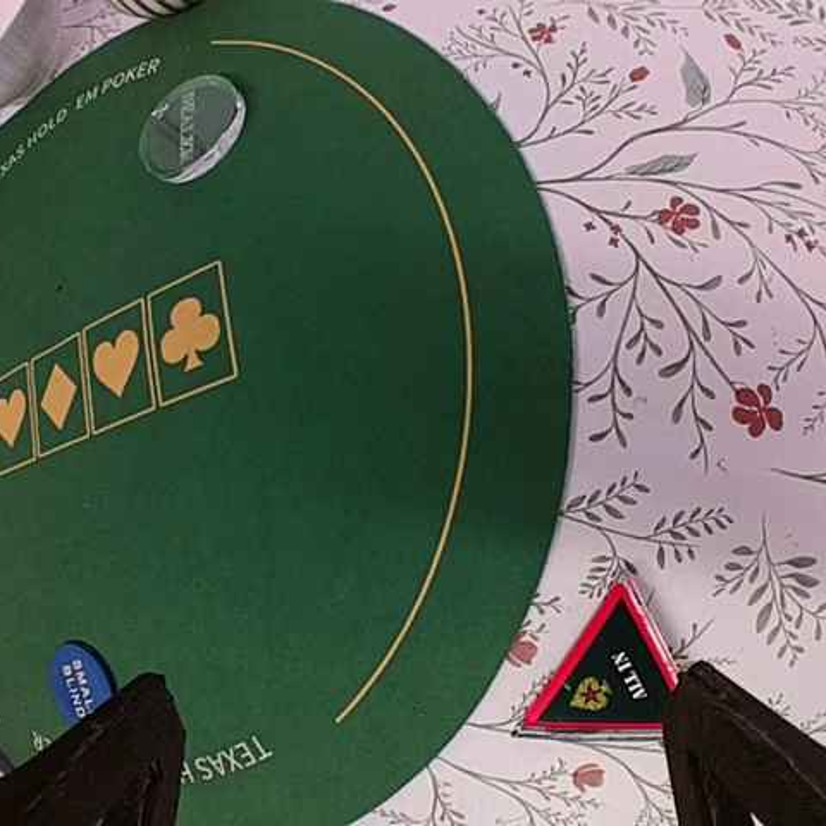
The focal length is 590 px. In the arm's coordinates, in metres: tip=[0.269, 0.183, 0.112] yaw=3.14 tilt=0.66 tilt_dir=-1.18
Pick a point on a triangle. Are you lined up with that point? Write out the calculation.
Triangle: at (613, 687)
Going straight down, the gripper lands at: (507, 608)
Error right in the image ≈ 0.037 m
Error up in the image ≈ -0.029 m
Image right, in the arm's axes = (cos(yaw), sin(yaw)) = (cos(3.14), sin(3.14)) = (-1.000, 0.002)
Image up, in the arm's axes = (-sin(yaw), cos(yaw)) = (-0.002, -1.000)
Move = error right × image right + error up × image up = 0.037 × (-1.000, 0.002) + (-0.029) × (-0.002, -1.000) = (-0.037, 0.029) m
Goal = tip + move = (0.269, 0.183) + (-0.037, 0.029) = (0.232, 0.212) m
Length of the move = √((-0.037)² + 0.029²) = 0.047 m
Lined up (within 0.02 m)? 0.047 ≥ 0.02, so no
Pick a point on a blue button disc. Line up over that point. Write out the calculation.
Blue button disc: at (81, 684)
Going straight down, the gripper lands at: (507, 608)
Error right in the image ≈ -0.202 m
Error up in the image ≈ -0.054 m
Image right, in the arm's axes = (cos(yaw), sin(yaw)) = (cos(3.14), sin(3.14)) = (-1.000, 0.002)
Image up, in the arm's axes = (-sin(yaw), cos(yaw)) = (-0.002, -1.000)
Move = error right × image right + error up × image up = -0.202 × (-1.000, 0.002) + (-0.054) × (-0.002, -1.000) = (0.202, 0.054) m
Goal = tip + move = (0.269, 0.183) + (0.202, 0.054) = (0.471, 0.237) m
Length of the move = √(0.202² + 0.054²) = 0.209 m
Lined up already (within 0.02 m)? 0.209 ≥ 0.02, so no
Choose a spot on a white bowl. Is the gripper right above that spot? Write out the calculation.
White bowl: at (2, 52)
Going straight down, the gripper lands at: (507, 608)
Error right in the image ≈ -0.278 m
Error up in the image ≈ 0.307 m
Image right, in the arm's axes = (cos(yaw), sin(yaw)) = (cos(3.14), sin(3.14)) = (-1.000, 0.002)
Image up, in the arm's axes = (-sin(yaw), cos(yaw)) = (-0.002, -1.000)
Move = error right × image right + error up × image up = -0.278 × (-1.000, 0.002) + 0.307 × (-0.002, -1.000) = (0.277, -0.308) m
Goal = tip + move = (0.269, 0.183) + (0.277, -0.308) = (0.546, -0.125) m
Length of the move = √(0.277² + (-0.308)²) = 0.414 m
Lined up (within 0.02 m)? 0.414 ≥ 0.02, so no
